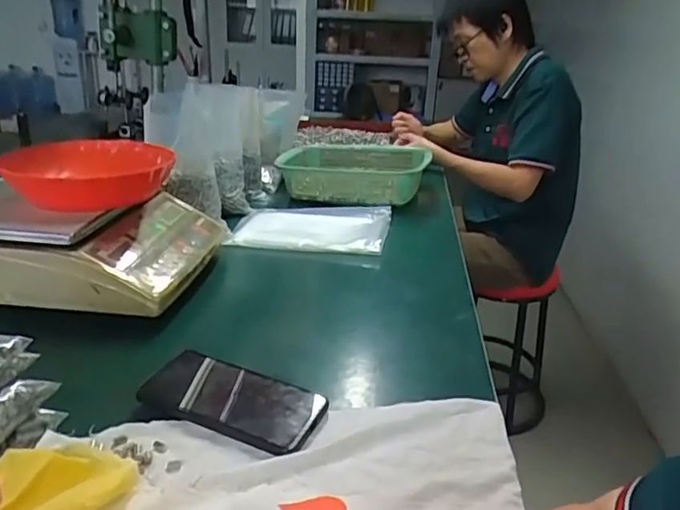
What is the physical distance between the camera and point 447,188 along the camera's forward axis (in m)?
1.28

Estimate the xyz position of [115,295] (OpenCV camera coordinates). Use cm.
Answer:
(-25.0, 4.5, 63.1)

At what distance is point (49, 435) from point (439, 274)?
1.771 feet

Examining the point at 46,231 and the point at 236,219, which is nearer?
the point at 46,231

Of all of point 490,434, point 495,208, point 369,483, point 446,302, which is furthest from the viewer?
point 495,208

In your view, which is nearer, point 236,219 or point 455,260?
point 455,260

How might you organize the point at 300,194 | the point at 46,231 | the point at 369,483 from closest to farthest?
1. the point at 369,483
2. the point at 46,231
3. the point at 300,194

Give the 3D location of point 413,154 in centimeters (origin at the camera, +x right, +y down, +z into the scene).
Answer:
(15.0, -20.5, 115.8)

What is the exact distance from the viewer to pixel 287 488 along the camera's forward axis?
42.3 cm

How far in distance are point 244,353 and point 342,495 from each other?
234mm

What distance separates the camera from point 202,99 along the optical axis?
100.3 cm

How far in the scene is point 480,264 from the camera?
142.0cm

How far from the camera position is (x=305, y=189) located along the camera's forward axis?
1127 mm

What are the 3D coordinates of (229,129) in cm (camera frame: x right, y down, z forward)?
(-20.7, -23.5, 106.3)

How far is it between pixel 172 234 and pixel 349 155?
0.55 meters

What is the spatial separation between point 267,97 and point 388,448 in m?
0.90

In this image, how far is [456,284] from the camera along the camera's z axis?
786mm

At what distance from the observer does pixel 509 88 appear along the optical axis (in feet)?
4.30

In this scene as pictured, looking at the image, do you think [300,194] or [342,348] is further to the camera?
[300,194]

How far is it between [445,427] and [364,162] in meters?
0.80

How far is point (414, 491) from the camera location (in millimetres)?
425

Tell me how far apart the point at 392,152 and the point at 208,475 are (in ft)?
2.91

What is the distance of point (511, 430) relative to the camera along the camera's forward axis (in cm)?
163.8
